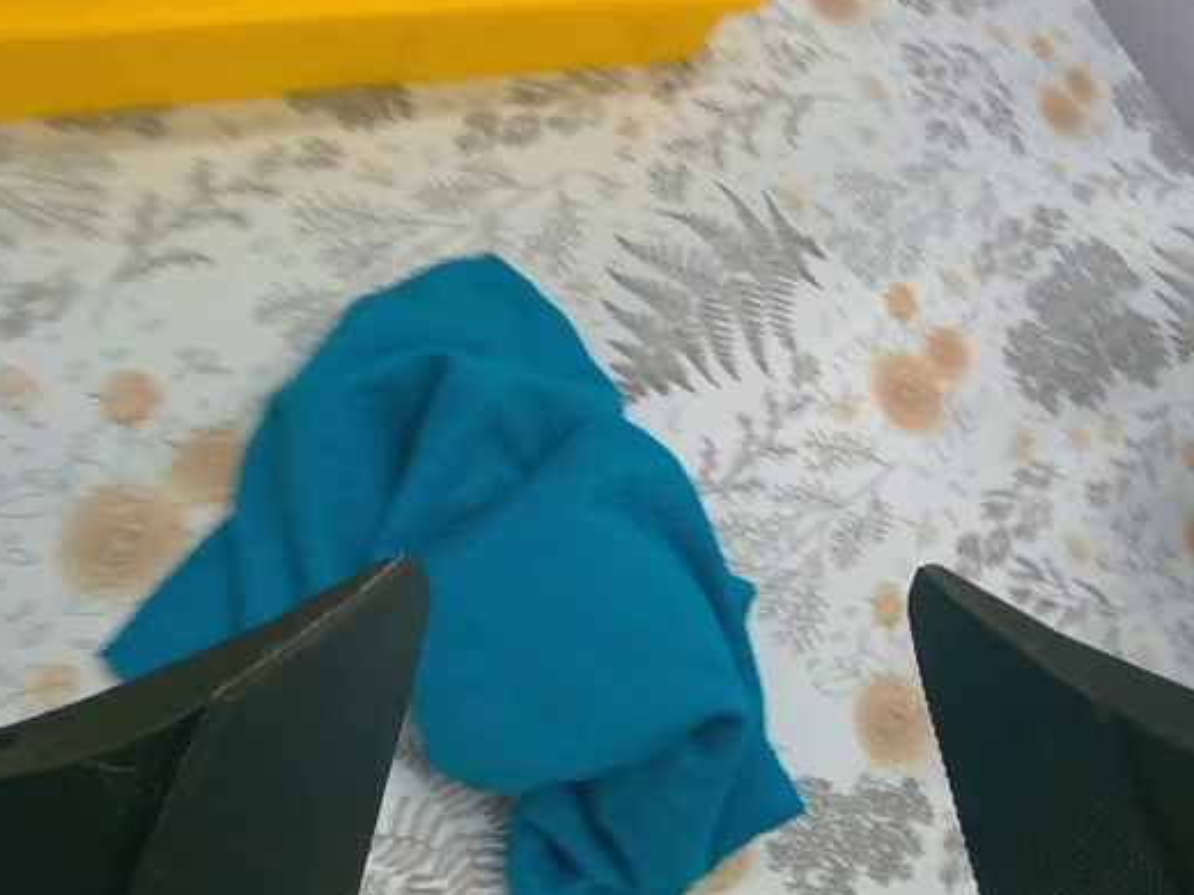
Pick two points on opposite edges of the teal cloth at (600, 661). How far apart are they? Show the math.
Physical span ≈ 23.6 cm
Endpoints: (256, 433), (794, 789)
Span in the image = √((794 − 256)² + (789 − 433)²) = 645 px
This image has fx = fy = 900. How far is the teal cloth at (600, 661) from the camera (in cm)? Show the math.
Distance = focal length × physical span ÷ span in the image = 900 × 23.6 ÷ 645 = 32.9 cm
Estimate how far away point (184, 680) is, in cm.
9.2
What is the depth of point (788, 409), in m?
0.45
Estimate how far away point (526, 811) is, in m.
0.32
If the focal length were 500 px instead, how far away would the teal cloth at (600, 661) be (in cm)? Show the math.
Distance = focal length × physical span ÷ span in the image = 500 × 23.6 ÷ 645 = 18.3 cm
